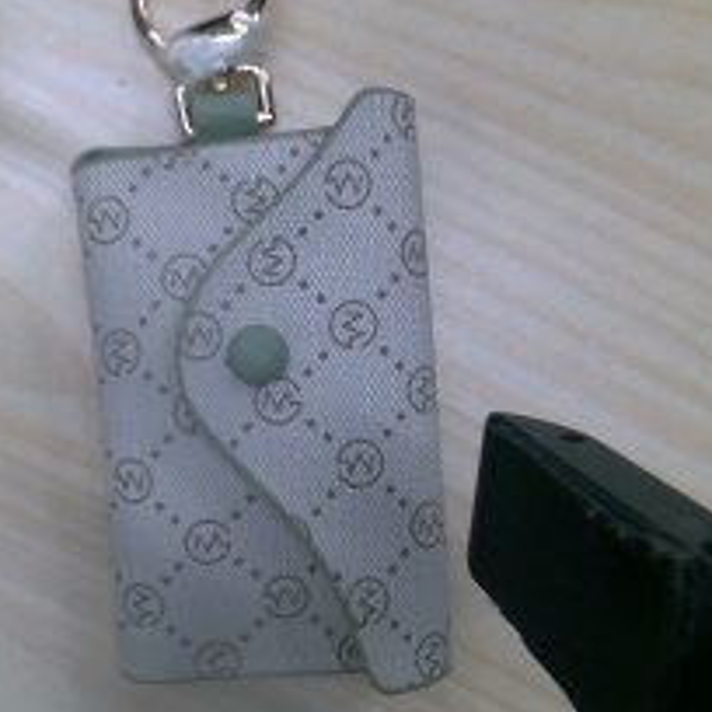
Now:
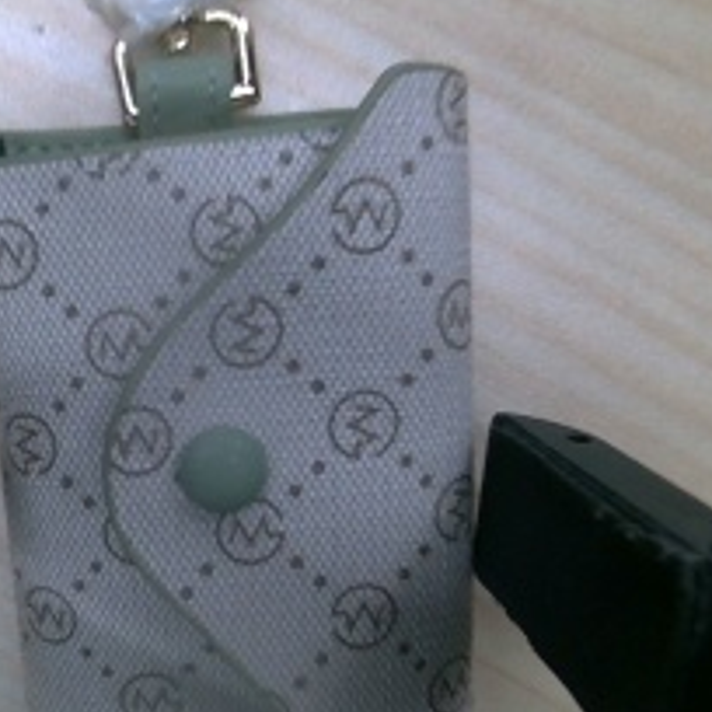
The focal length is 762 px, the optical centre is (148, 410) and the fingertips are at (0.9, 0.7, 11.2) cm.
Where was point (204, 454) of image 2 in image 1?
[245, 344]
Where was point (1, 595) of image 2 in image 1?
[82, 494]
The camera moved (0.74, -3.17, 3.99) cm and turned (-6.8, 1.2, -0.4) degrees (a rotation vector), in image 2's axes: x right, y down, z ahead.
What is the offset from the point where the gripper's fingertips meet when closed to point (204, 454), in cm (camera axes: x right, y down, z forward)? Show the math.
In image 1: (245, 344)
Lens distortion: small
Without the rotation = (245, 344) rotated by (6.8, -1.2, 0.4) degrees = (231, 252)
Disparity in y = 252 − 454 = -202 px
Pixels from centre = 252 − 410 = -158 px
Depth = (focal length × move down − pixels from centre × move ahead) ÷ disparity = (762 × (-3.17) − (-158) × 3.99) ÷ (-202) = (-2415.54 − (-630.42)) ÷ (-202) = -1785.12 ÷ (-202) = 8.8 cm
Right of the camera = (x − centre x) × depth ÷ focal length = (204 − 148) × 8.8 ÷ 762 = 0.6 cm
Down from the camera = (y − centre y) × depth ÷ focal length = (454 − 410) × 8.8 ÷ 762 = 0.5 cm
From the fingertips = (right, down, depth) − fingertips = (0.6, 0.5, 8.8) − (0.9, 0.7, 11.2) = (-0.3, -0.2, -2.4) cm
Would closing now pinch that exact spot? yes
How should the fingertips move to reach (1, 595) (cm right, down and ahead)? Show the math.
In image 1: (82, 494)
Lens distortion: small
Without the rotation = (82, 494) rotated by (6.8, -1.2, 0.4) degrees = (66, 403)
Disparity in y = 403 − 595 = -192 px
Pixels from centre = 403 − 410 = -7 px
Depth = (focal length × move down − pixels from centre × move ahead) ÷ disparity = (762 × (-3.17) − (-7) × 3.99) ÷ (-192) = (-2415.54 − (-27.93)) ÷ (-192) = -2387.61 ÷ (-192) = 12.4 cm
Right of the camera = (x − centre x) × depth ÷ focal length = (1 − 148) × 12.4 ÷ 762 = -2.4 cm
Down from the camera = (y − centre y) × depth ÷ focal length = (595 − 410) × 12.4 ÷ 762 = 3.0 cm
From the fingertips = (right, down, depth) − fingertips = (-2.4, 3.0, 12.4) − (0.9, 0.7, 11.2) = (-3.3, 2.3, 1.2) cm
Would closing now pinch that exact spot? no
